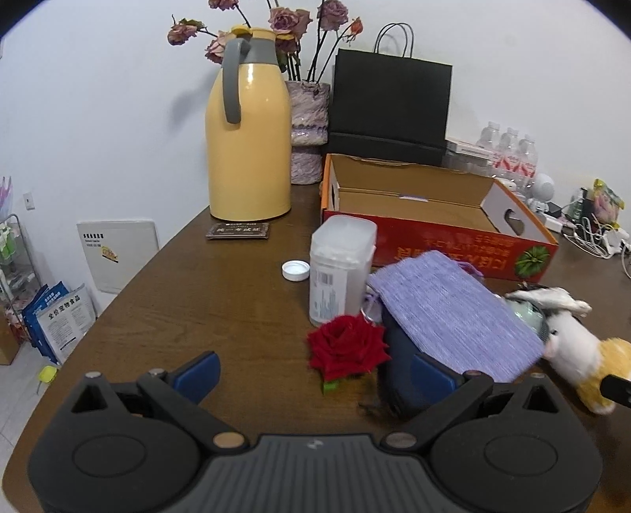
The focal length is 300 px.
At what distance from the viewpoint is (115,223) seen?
85.2 cm

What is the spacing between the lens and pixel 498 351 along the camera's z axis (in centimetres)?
17.8

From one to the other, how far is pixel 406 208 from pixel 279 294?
0.300 meters

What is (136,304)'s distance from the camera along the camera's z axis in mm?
267

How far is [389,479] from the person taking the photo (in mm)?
47

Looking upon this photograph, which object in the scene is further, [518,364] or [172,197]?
[172,197]

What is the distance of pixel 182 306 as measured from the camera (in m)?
0.271

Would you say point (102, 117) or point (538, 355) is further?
point (102, 117)

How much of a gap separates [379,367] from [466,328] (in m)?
0.073

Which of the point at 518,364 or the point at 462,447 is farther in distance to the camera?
the point at 518,364

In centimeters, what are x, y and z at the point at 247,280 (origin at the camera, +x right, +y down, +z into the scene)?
(-7.4, -0.5, 31.2)

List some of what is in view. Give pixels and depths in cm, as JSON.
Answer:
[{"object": "dark blue pouch", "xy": [394, 355], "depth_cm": 19.9}, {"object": "tall frosted plastic canister", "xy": [341, 268], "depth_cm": 21.5}, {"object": "brown wooden bench", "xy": [197, 296], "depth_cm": 28.4}, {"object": "red fabric rose", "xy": [347, 347], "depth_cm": 20.0}]

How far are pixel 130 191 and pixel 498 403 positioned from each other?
104.5cm

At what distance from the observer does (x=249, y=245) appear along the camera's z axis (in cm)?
38.0

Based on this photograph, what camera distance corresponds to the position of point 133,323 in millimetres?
243

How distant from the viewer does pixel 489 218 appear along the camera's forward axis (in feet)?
1.550

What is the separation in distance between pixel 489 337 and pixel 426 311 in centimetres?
5.4

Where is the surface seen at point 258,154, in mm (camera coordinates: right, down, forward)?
(-83, -190, 389)
